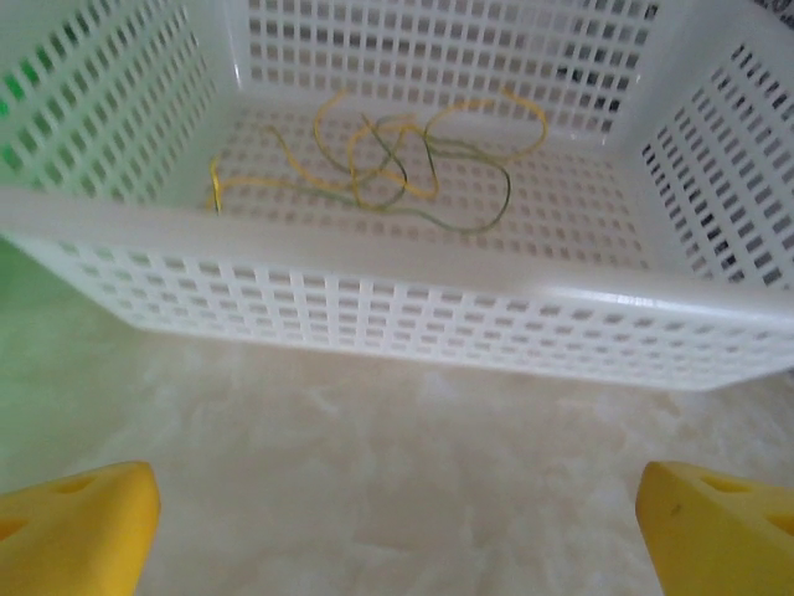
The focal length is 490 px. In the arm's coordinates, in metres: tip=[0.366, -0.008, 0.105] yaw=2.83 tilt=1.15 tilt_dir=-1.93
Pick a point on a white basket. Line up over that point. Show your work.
White basket: at (372, 268)
Spot straight below the gripper: (369, 584)
Error right in the image ~ -0.007 m
Error up in the image ~ 0.049 m
Image right, in the arm's axes = (cos(yaw), sin(yaw)) = (cos(2.83), sin(2.83)) = (-0.952, 0.307)
Image up, in the arm's axes = (-sin(yaw), cos(yaw)) = (-0.307, -0.952)
Move = error right * image right + error up * image up = -0.007 * (-0.952, 0.307) + 0.049 * (-0.307, -0.952) = (-0.008, -0.049) m
Target = tip + move = (0.366, -0.008) + (-0.008, -0.049) = (0.358, -0.057) m
Distance to move = sqrt((-0.008)**2 + (-0.049)**2) = 0.050 m
Lined up before the move (within 0.02 m)? 0.050 >= 0.02, so no
